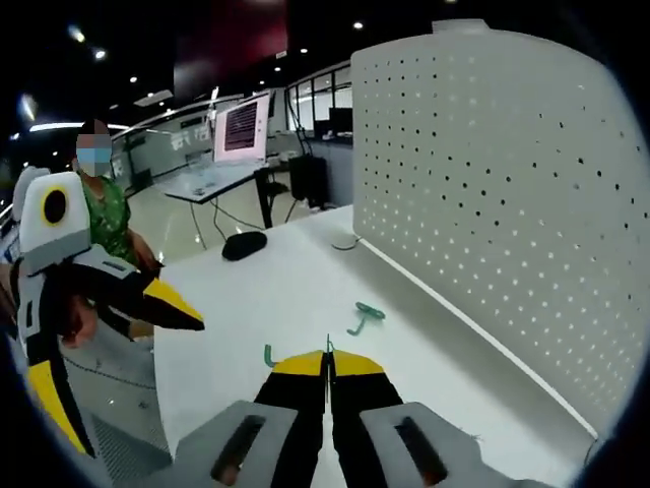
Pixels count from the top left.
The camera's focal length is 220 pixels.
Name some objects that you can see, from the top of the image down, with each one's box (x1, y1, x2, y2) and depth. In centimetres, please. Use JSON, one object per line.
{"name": "computer monitor", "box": [214, 94, 270, 164], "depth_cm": 60.2}
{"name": "computer monitor", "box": [329, 108, 352, 135], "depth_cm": 236.8}
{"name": "computer monitor", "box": [314, 120, 332, 139], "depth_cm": 245.2}
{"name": "black office chair", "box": [288, 155, 329, 208], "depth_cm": 240.9}
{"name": "desk", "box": [156, 163, 272, 249], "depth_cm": 55.1}
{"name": "desk", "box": [154, 207, 593, 488], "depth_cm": 33.3}
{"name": "black computer mouse", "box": [222, 231, 267, 261], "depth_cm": 40.5}
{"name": "green hook", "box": [346, 302, 385, 337], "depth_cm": 28.0}

